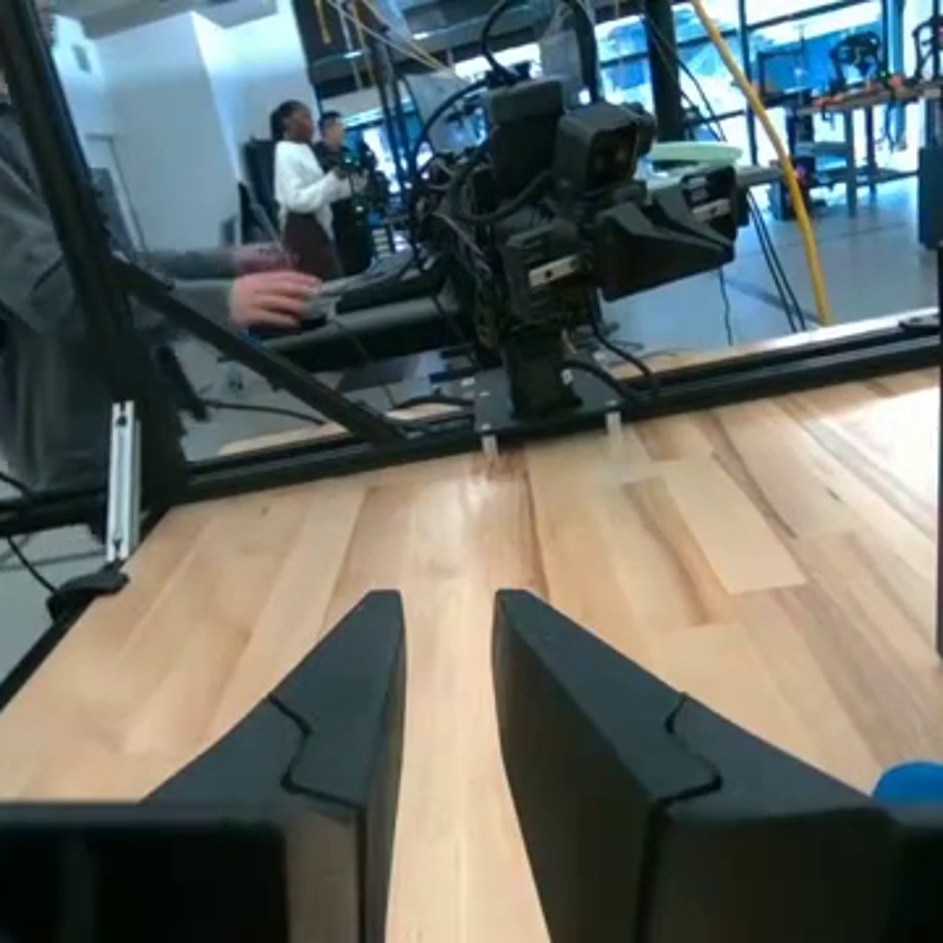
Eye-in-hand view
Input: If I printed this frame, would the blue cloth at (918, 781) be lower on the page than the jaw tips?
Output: yes
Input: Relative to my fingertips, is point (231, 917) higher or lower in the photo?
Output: lower
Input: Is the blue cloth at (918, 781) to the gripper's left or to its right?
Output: right
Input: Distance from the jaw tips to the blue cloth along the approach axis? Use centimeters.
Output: around 14.1 cm
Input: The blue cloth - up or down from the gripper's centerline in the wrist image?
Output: down
